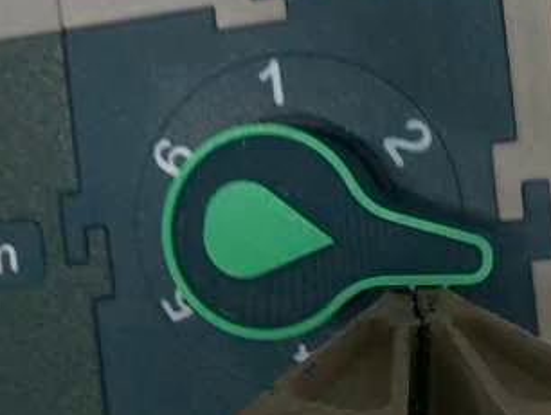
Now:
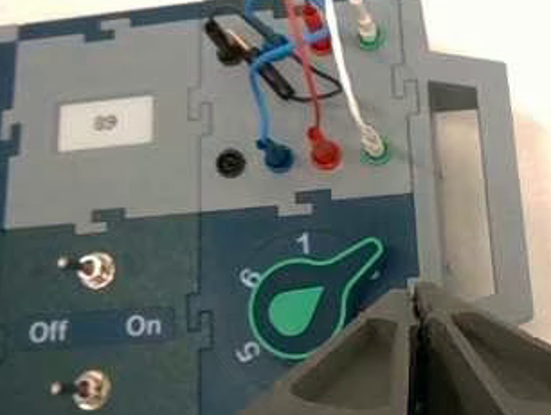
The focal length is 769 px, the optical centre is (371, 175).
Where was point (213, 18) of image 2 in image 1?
out of view
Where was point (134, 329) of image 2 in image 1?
out of view
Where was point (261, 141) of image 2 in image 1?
out of view
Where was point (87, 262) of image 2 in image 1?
out of view
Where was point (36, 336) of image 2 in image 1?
out of view
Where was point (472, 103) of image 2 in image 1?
out of view
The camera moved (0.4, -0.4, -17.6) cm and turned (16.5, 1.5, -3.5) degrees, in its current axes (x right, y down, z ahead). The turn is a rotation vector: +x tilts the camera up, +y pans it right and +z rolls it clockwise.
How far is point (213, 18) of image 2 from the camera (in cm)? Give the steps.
In image 1: out of view, so can't triangulate
Estimated depth ~ 37.1 cm
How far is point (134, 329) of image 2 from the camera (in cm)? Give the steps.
In image 1: out of view, so can't triangulate
Estimated depth ~ 34.0 cm
